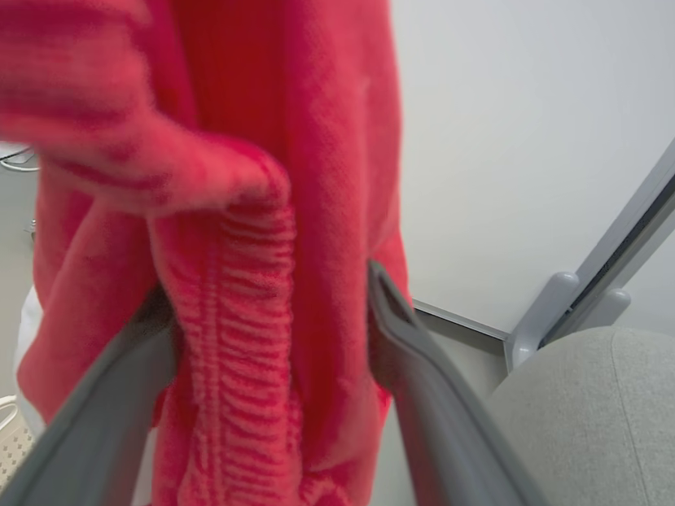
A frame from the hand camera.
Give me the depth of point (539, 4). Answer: 0.512 m
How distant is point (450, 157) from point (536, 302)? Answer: 0.306 m
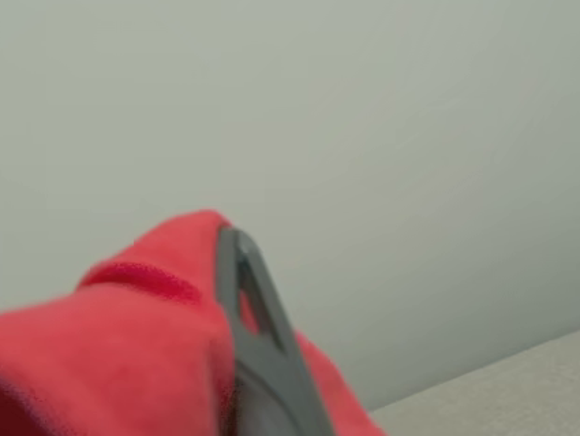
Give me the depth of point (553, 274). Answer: 1.149 m
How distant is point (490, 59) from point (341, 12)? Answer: 0.257 m
